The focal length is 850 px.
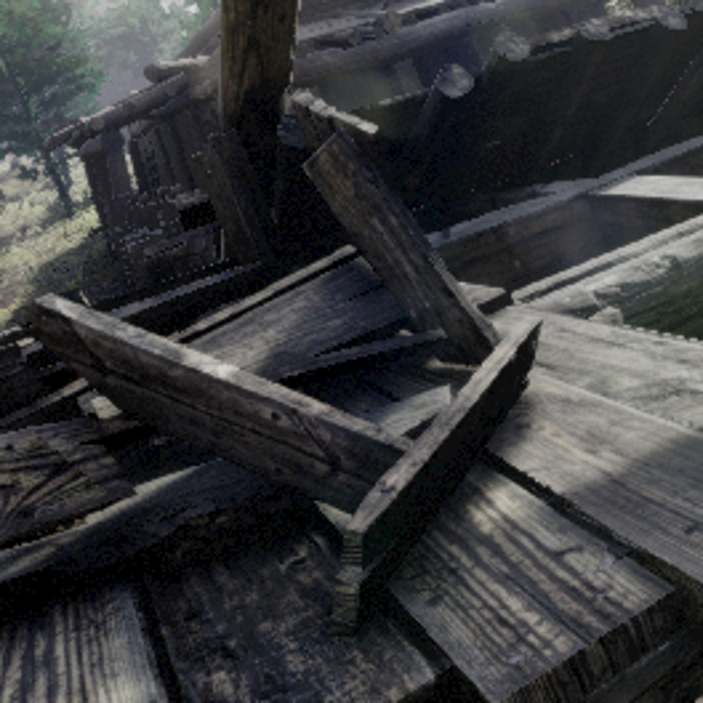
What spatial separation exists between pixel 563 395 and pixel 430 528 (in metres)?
0.66

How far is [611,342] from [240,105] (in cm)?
365

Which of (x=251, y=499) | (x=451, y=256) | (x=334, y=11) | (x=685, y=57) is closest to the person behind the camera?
(x=251, y=499)

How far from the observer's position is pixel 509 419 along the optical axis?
2.30 metres

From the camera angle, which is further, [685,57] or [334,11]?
[334,11]

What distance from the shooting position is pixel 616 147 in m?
8.11

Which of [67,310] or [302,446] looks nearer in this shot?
[302,446]

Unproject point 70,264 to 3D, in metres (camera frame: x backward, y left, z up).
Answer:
(-25.49, 7.81, 2.70)

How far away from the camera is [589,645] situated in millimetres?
1463

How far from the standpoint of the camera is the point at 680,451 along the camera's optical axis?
189 centimetres

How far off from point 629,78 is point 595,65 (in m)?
0.97

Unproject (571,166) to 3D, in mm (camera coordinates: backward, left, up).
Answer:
(-8507, -2301, 1929)

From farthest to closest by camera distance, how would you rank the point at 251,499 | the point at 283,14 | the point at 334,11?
the point at 334,11 > the point at 283,14 > the point at 251,499

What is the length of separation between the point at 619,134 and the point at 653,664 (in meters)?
7.19

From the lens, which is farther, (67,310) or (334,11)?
(334,11)

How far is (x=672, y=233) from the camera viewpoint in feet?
13.3

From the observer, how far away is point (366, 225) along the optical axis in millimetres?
2766

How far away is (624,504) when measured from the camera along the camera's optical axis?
69.9 inches

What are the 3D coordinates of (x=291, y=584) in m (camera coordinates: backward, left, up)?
(-1.97, 0.11, -0.46)

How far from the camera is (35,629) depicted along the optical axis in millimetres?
2148

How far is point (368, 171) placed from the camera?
265 cm

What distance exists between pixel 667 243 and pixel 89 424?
290cm

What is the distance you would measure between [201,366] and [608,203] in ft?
13.8
